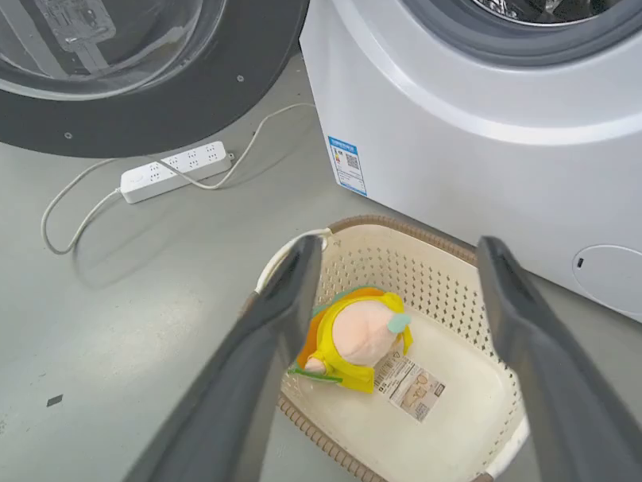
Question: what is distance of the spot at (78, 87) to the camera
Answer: roughly 40.3 centimetres

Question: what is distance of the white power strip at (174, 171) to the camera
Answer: roughly 92.8 centimetres

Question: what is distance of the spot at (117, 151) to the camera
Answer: roughly 50.7 centimetres

